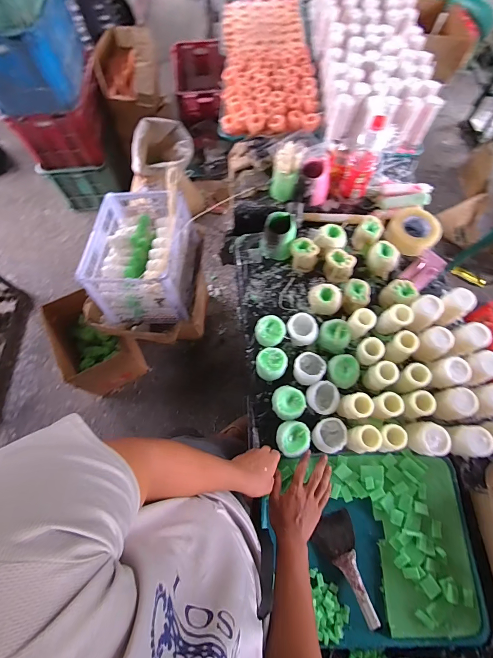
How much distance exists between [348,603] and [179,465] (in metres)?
0.519

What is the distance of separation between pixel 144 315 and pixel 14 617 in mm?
1035

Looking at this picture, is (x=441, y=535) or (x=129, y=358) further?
(x=129, y=358)

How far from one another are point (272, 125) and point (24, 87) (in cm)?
98.9

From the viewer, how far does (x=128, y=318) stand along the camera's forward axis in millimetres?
1159

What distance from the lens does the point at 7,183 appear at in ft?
6.058

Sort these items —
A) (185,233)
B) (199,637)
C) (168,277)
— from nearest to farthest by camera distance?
(199,637) → (168,277) → (185,233)

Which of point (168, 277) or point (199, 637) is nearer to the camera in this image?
point (199, 637)

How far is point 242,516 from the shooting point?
565mm

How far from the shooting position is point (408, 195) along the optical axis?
94.7 cm

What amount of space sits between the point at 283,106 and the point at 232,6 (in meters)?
0.707

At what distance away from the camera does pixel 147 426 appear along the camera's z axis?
141.7 centimetres

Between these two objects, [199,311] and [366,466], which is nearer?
[366,466]

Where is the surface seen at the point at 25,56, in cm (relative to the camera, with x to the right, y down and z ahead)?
(-78.9, -96.9, 115.1)

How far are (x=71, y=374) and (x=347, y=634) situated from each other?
1114 mm

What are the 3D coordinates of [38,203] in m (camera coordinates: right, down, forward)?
(-1.174, -0.704, 1.820)

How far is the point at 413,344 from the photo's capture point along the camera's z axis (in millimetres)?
737

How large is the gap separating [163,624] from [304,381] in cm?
57.5

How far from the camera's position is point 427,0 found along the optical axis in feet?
4.467

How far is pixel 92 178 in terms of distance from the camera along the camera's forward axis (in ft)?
5.296

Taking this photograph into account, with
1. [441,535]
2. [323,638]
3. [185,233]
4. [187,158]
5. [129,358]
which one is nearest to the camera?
[323,638]

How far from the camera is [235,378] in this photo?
1477mm

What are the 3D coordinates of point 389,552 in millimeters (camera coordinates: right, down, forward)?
(302, 470, 680)
